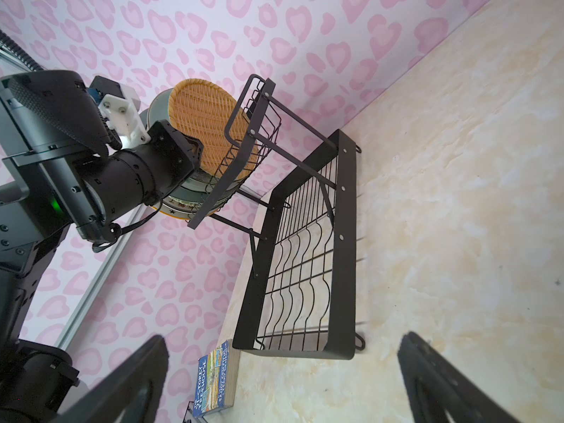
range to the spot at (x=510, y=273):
0.225m
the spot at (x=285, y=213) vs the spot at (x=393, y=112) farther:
The spot at (x=285, y=213)
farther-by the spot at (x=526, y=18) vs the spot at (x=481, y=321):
0.096m
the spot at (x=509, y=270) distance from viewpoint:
0.227m
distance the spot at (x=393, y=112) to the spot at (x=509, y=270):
0.358m
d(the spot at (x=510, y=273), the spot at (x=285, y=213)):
0.506m
